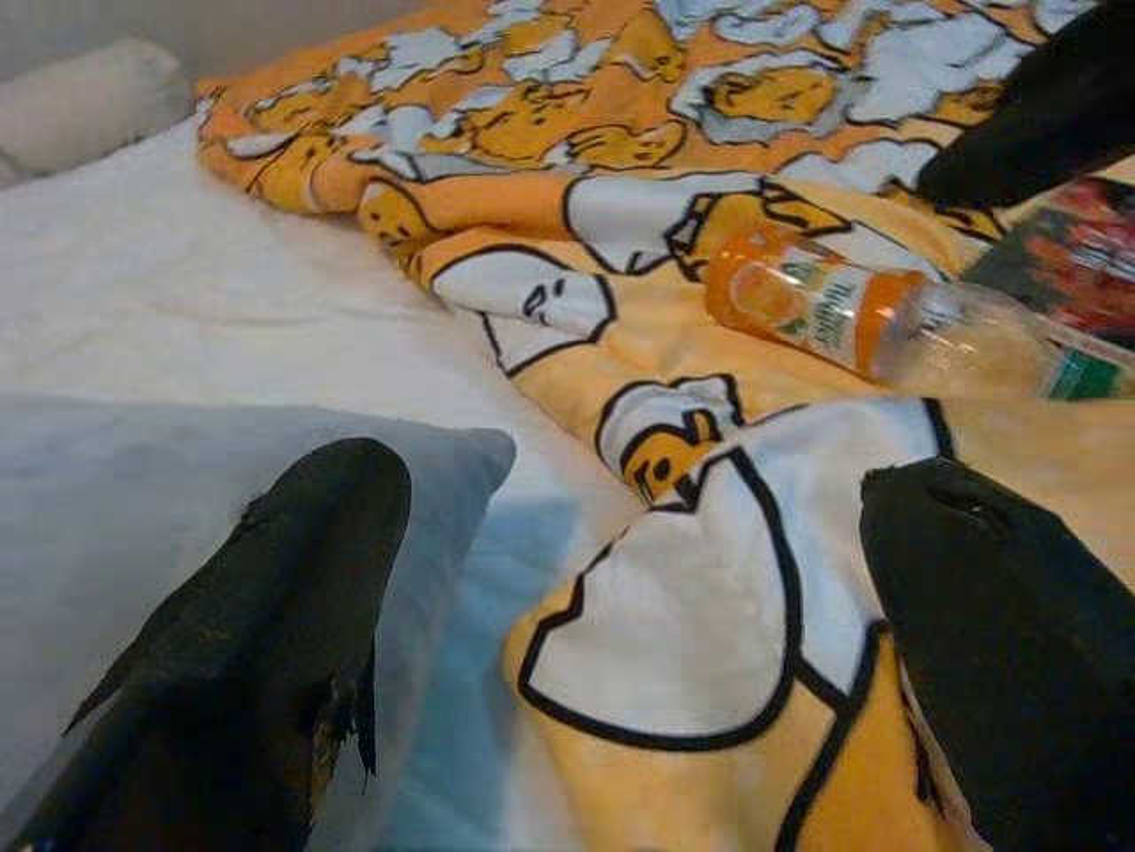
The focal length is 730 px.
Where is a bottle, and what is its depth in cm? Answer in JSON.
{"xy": [919, 336], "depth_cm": 35.7}
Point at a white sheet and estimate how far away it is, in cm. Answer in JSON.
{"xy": [155, 284], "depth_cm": 67.1}
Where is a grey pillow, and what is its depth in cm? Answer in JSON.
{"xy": [119, 496], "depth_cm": 23.5}
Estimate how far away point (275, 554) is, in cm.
6.9
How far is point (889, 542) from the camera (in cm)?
9.3
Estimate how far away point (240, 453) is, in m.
0.25
